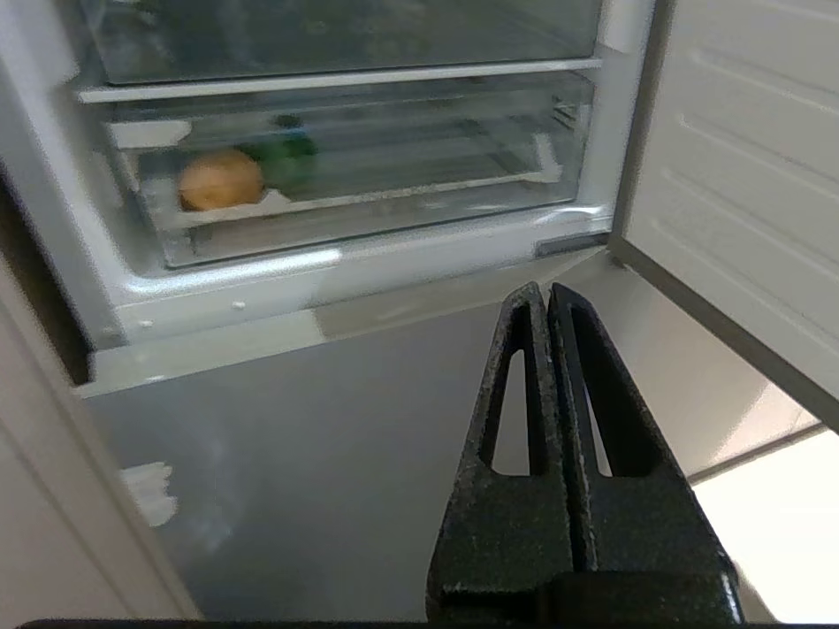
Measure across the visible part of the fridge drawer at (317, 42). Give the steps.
Actual span ≈ 38.1 cm
Endpoints: (95, 42), (594, 42)
Span in the image = 594 − 95 = 499 px
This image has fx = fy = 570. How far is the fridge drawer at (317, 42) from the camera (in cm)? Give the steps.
Distance from the camera = focal length × actual span ÷ span in the image = 570 × 38.1 ÷ 499 = 43.5 cm
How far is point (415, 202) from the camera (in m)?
0.584
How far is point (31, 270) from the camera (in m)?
0.431
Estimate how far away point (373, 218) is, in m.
0.560
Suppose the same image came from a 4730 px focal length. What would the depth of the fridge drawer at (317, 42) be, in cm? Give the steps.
Distance from the camera = focal length × actual span ÷ span in the image = 4730 × 38.1 ÷ 499 = 361.1 cm
